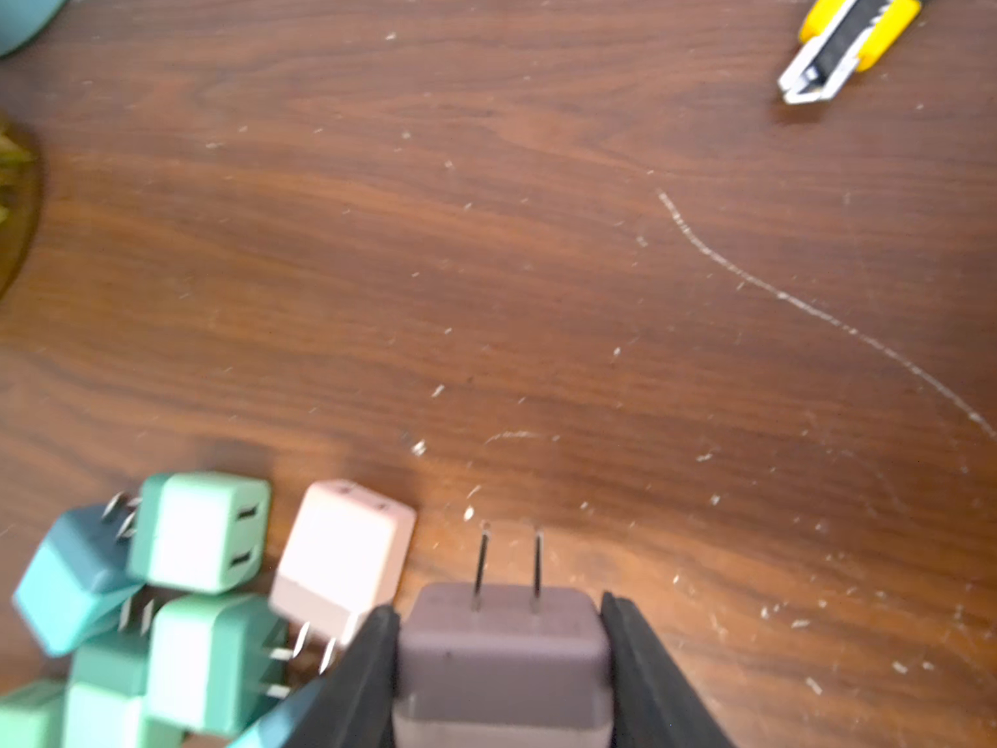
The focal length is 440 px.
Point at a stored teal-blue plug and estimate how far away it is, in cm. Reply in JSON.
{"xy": [73, 591], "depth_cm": 18.9}
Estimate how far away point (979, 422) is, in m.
0.148
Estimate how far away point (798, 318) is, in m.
0.167
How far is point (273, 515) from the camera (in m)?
0.205
